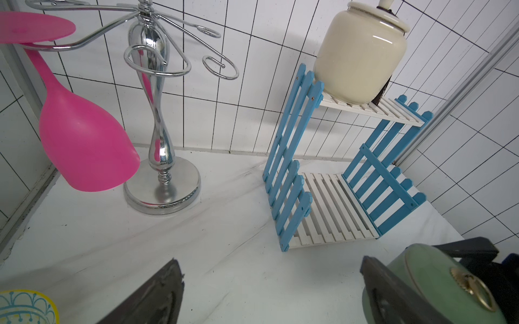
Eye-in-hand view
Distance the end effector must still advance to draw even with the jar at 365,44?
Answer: Along where the gripper points, the separation between its tips and the jar at 365,44 is 23.2 cm.
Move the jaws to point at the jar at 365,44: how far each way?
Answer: To point right at the jar at 365,44, I need to shift 13.6 cm to the right and 11.1 cm up.
